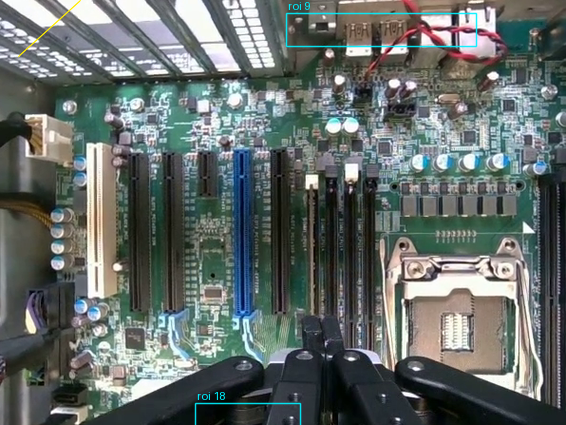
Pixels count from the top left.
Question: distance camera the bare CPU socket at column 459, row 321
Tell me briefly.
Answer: Roughly 19.7 cm from the viewpoint.

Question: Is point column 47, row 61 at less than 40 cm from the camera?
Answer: Yep

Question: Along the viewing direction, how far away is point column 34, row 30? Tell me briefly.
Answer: About 16.3 cm.

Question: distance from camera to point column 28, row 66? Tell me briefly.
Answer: The camera is 19.6 cm from point column 28, row 66.

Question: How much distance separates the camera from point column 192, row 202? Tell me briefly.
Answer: Estimated at 21.6 cm.

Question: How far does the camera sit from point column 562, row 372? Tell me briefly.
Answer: 19.1 cm or so.

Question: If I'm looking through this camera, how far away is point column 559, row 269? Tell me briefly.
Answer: It's 19.3 cm away.

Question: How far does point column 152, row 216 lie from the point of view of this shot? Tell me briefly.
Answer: Roughly 21.8 cm from the viewpoint.

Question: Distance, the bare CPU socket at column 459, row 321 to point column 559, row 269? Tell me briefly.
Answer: Estimated: 6.0 cm.

